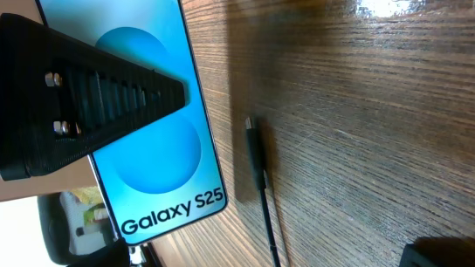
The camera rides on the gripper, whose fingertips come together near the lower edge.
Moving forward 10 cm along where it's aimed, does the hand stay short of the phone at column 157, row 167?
no
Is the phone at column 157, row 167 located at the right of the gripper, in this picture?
no
